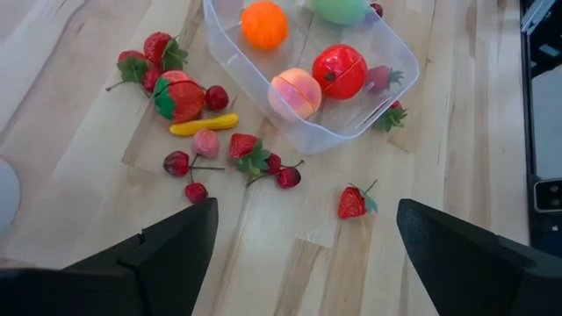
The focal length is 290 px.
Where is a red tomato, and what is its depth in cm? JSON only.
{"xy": [340, 65], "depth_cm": 29.5}
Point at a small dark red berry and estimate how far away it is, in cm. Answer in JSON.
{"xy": [176, 161], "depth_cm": 25.5}
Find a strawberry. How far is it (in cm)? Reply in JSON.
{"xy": [357, 204], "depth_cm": 28.4}
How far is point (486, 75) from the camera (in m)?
0.44
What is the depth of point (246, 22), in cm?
29.8
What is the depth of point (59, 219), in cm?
23.3
